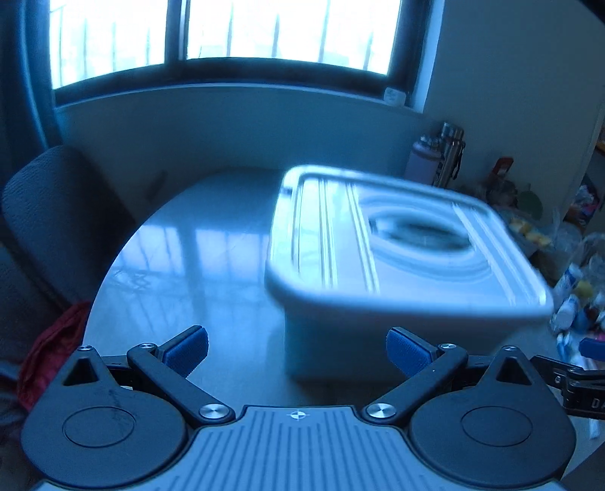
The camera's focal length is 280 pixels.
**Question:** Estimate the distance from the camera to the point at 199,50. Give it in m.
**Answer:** 0.684 m.

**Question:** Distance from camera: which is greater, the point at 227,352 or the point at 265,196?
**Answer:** The point at 265,196.

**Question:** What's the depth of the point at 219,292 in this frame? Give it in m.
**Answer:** 0.442 m.

